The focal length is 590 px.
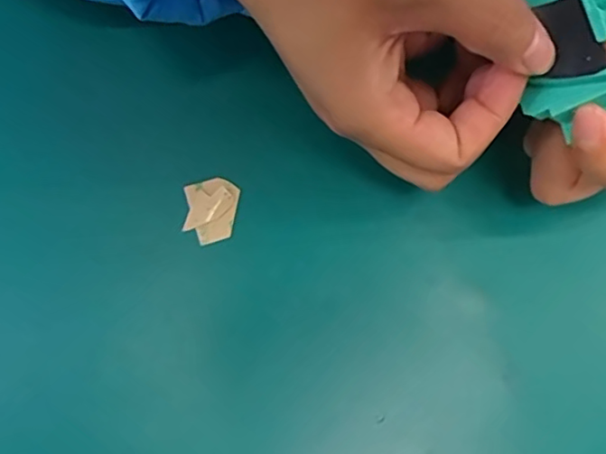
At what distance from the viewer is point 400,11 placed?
18.3 centimetres

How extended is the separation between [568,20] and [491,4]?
0.131 feet

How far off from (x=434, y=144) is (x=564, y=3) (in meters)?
0.065

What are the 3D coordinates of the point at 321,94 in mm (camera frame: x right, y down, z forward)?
(6, -45, 200)

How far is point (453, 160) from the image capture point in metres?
0.213

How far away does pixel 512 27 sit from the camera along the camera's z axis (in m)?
0.183

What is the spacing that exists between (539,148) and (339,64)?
104 millimetres

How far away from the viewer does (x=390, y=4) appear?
18.2 cm

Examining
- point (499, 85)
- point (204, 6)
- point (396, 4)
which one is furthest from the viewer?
point (204, 6)

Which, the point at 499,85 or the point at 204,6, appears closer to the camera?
the point at 499,85

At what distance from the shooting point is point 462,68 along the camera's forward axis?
0.240 m

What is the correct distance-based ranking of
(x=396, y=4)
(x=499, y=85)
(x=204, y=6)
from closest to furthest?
(x=396, y=4)
(x=499, y=85)
(x=204, y=6)

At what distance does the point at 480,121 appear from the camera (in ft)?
0.691

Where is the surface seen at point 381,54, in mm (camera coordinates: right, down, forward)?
(26, -57, 194)

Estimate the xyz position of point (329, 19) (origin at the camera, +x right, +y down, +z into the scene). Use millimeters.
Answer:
(8, -65, 185)

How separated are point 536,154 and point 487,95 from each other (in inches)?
2.01

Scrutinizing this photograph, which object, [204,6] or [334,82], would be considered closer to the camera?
[334,82]

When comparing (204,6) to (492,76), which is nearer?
(492,76)

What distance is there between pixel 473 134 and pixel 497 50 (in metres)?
0.032

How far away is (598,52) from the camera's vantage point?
0.192 m

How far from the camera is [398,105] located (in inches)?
7.90

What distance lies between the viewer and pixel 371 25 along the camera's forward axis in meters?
0.187

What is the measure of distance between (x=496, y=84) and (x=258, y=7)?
0.087m
